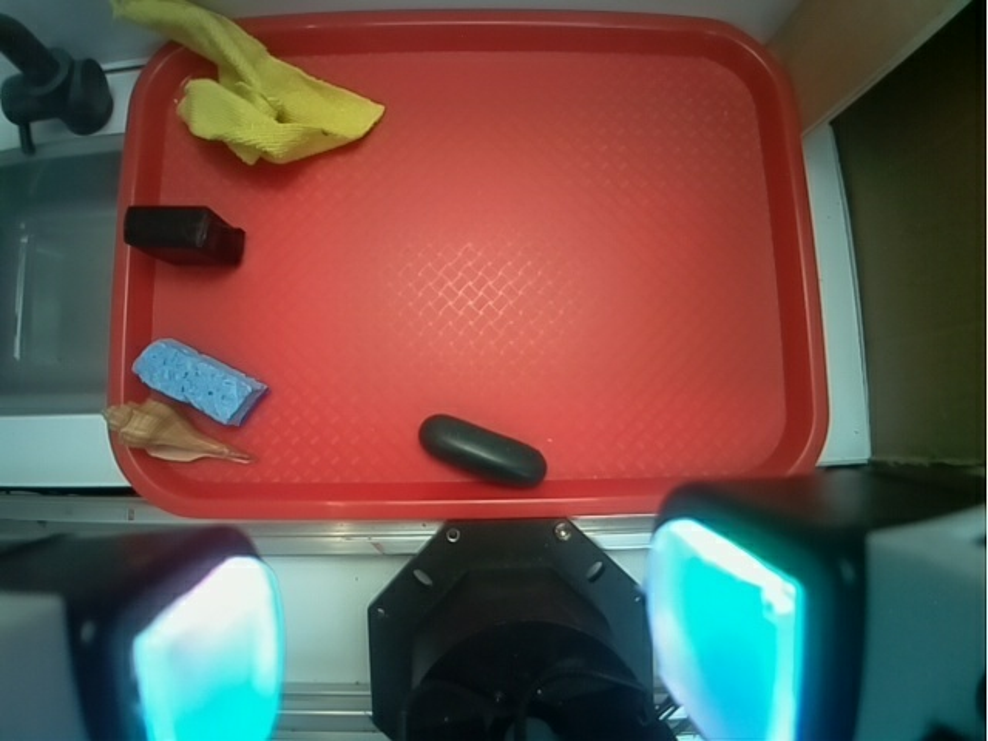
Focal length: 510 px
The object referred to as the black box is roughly 6.1 cm long.
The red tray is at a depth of 27.1 cm.
